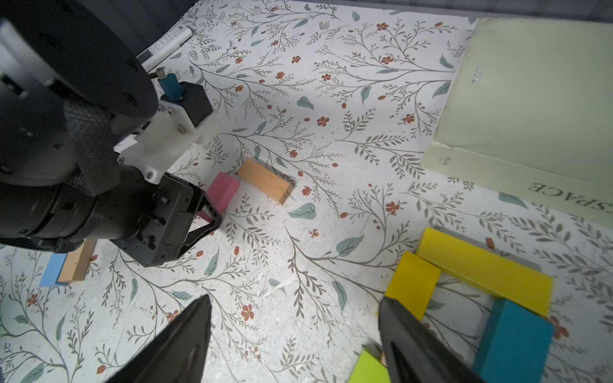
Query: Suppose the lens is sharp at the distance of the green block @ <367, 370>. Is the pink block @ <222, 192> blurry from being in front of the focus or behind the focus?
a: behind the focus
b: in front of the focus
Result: a: behind the focus
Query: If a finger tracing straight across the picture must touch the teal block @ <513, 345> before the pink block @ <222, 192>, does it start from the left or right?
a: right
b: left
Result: a: right
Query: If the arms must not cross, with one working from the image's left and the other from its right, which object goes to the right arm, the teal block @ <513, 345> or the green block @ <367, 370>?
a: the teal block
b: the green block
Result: a: the teal block
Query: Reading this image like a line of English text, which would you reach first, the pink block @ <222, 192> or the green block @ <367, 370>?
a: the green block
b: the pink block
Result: b: the pink block
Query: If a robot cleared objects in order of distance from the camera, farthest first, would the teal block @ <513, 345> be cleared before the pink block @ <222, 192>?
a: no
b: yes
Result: a: no
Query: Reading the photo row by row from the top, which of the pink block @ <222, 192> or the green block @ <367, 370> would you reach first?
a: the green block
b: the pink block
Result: b: the pink block
